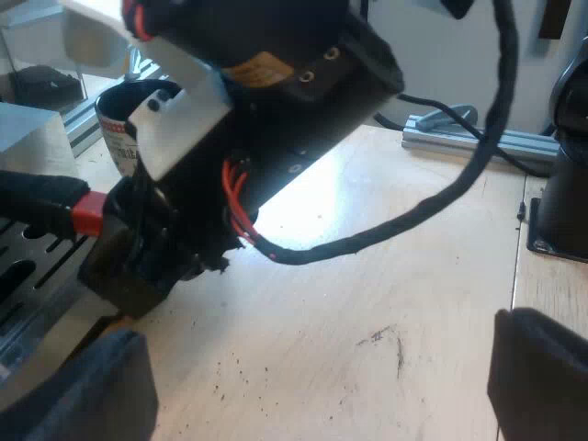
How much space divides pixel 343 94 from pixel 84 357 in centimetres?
14.5

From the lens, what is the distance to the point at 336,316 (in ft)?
1.402

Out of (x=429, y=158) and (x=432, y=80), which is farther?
(x=432, y=80)

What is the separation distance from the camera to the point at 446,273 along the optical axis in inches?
18.34

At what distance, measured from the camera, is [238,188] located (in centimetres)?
23.5

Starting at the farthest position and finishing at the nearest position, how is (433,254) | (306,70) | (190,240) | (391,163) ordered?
(391,163)
(433,254)
(190,240)
(306,70)

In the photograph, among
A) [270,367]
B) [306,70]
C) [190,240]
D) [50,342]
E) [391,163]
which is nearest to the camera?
[306,70]

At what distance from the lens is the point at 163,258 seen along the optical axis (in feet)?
0.861

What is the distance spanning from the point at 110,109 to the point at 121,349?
44.0cm

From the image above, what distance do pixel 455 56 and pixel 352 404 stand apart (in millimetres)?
934

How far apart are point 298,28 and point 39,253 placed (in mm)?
284

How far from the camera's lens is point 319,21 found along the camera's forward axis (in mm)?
189

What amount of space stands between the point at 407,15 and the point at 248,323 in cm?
89.7

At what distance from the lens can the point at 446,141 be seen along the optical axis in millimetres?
604

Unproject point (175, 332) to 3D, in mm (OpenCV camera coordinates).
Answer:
(-93, 72, 414)

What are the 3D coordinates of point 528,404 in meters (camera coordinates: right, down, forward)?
(0.041, 0.031, 0.101)

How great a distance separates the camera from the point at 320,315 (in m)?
0.428

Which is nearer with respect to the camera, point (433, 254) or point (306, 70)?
point (306, 70)

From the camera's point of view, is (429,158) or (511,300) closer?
(511,300)

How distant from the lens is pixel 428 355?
0.400 meters

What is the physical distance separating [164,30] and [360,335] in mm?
286

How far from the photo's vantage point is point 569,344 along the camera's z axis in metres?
0.096

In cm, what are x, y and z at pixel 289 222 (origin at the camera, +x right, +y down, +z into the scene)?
(-1.1, -1.1, 51.8)
